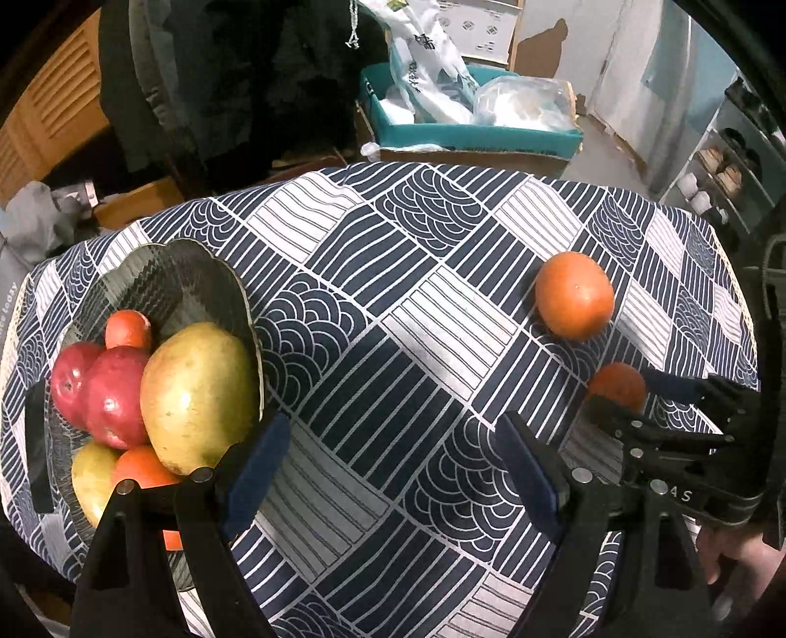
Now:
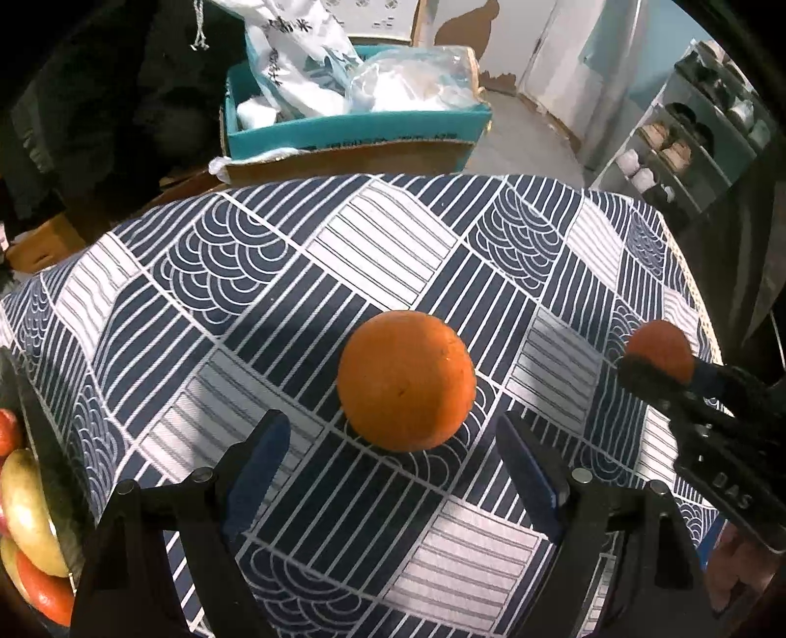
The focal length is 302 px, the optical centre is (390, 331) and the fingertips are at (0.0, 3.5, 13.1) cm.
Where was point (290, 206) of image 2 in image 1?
[480, 182]
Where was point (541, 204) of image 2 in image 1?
[629, 210]
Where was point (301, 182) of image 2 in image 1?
[483, 168]
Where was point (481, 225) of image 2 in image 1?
[594, 218]
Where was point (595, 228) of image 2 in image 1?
[664, 232]
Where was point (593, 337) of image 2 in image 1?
[666, 307]
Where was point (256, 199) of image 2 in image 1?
[454, 173]
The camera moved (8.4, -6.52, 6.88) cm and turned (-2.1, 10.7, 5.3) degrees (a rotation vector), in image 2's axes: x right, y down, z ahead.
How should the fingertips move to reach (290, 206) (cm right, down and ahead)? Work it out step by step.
Same point in image 1: (480, 182)
Lens distortion: too large to triangulate
Depth ≈ 16.9 cm
Right of the camera ≈ -6.3 cm
Down from the camera ≈ -7.8 cm
Offset = (right, down, depth) - fingertips = (-6.3, -7.8, 16.9) - (0.0, 3.5, 13.1) = (-6.3, -11.3, 3.8) cm
Would the fingertips close on that exact spot? no
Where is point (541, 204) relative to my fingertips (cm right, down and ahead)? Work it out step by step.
Same point in image 1: (629, 210)
Lens distortion: too large to triangulate
Depth ≈ 21.7 cm
Right of the camera ≈ 12.8 cm
Down from the camera ≈ -10.7 cm
Offset = (right, down, depth) - fingertips = (12.8, -10.7, 21.7) - (0.0, 3.5, 13.1) = (12.8, -14.2, 8.6) cm
Would the fingertips close on that exact spot? no
